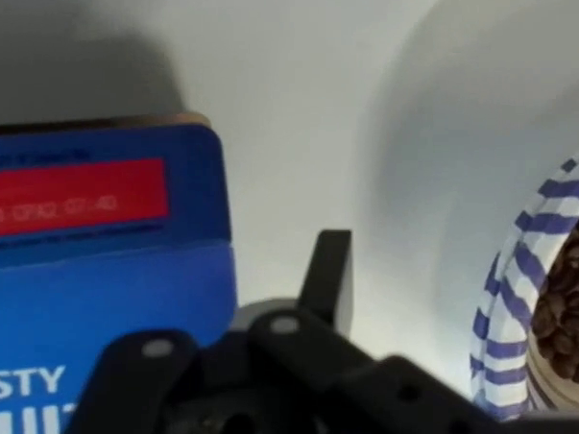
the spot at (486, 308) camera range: 204 mm
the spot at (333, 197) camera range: 212 mm
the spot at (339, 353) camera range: 108 mm
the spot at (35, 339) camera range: 162 mm
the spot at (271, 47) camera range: 192 mm
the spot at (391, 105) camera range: 204 mm
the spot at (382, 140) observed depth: 208 mm
